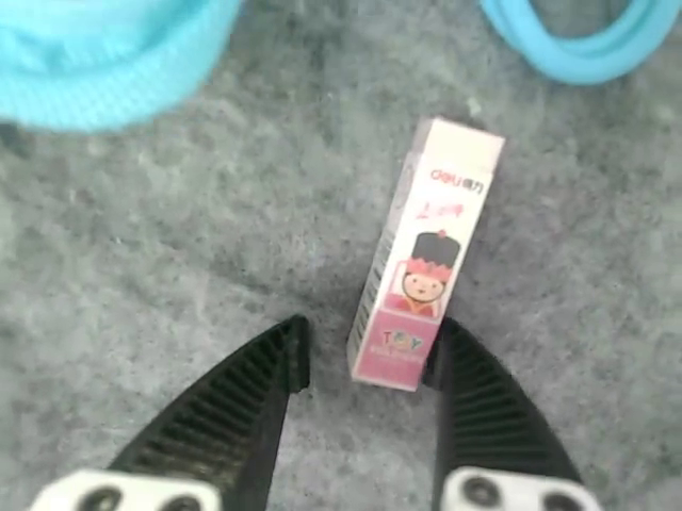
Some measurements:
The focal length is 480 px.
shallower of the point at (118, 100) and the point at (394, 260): The point at (118, 100)
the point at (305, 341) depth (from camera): 116 millimetres
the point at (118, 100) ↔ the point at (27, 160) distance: 62 millimetres
